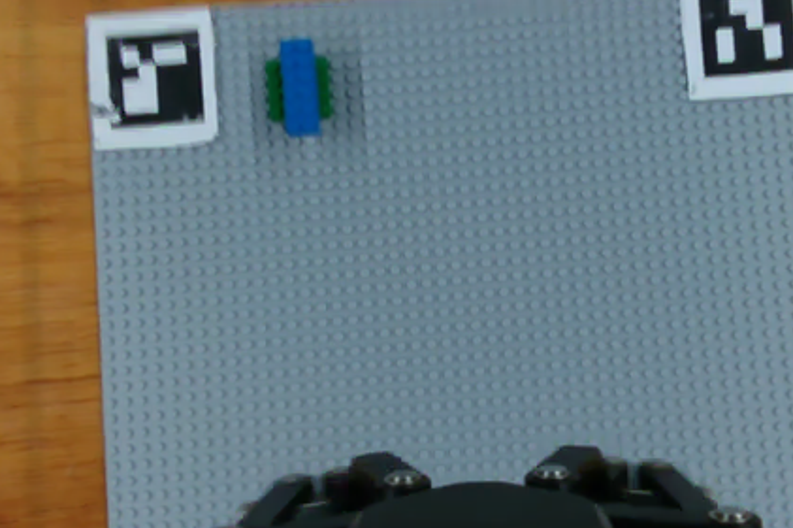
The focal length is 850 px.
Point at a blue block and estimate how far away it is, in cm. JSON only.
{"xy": [298, 63], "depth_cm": 43.5}
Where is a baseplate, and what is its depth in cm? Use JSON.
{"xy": [486, 280], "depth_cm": 44.5}
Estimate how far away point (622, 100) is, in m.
0.452
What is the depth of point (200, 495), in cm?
43.8
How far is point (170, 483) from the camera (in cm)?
43.9
